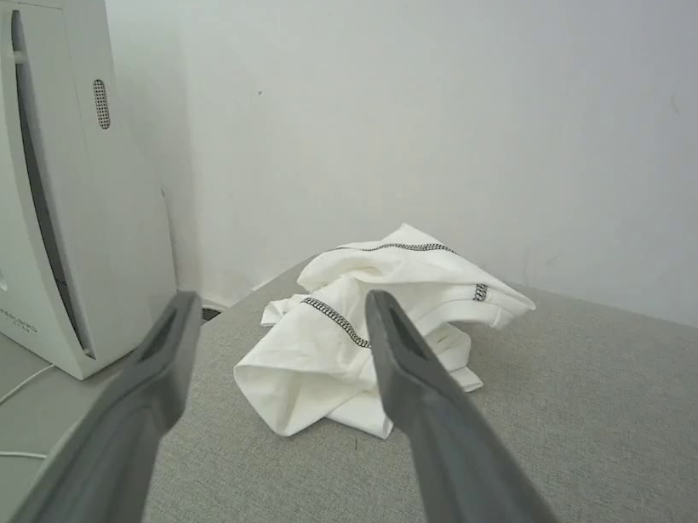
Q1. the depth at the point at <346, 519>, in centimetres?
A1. about 25.0 cm

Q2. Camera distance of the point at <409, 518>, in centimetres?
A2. about 25.1 cm

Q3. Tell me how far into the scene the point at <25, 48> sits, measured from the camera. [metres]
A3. about 0.597 m

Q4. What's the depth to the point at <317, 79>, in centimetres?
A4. about 77.4 cm

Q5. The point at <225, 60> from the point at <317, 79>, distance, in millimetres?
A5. about 224 mm

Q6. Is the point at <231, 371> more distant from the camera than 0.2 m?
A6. yes

